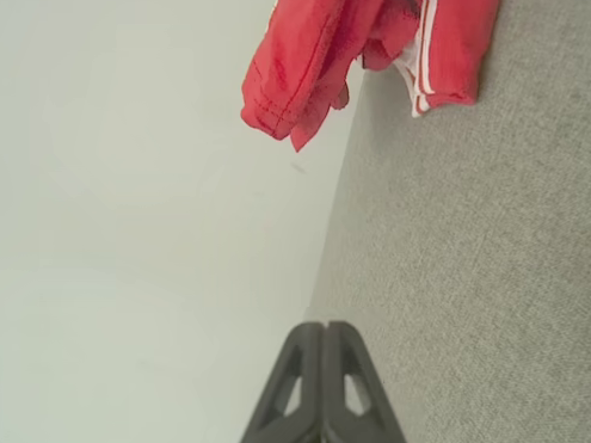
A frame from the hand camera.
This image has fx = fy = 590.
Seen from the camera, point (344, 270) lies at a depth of 37.8 centimeters.
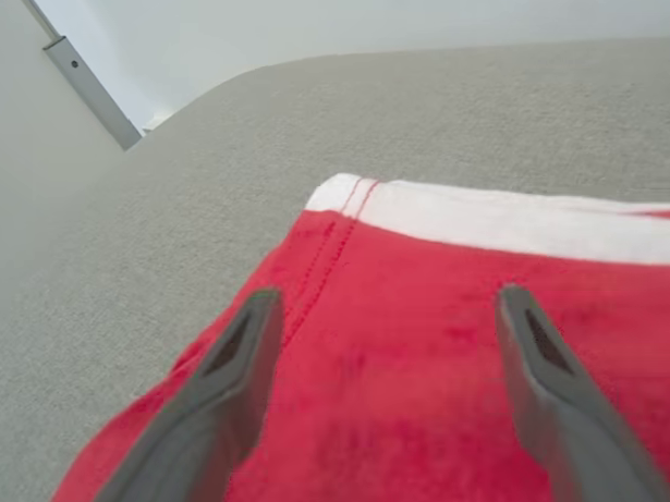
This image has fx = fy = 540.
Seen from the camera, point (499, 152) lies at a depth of 24.7 centimeters.
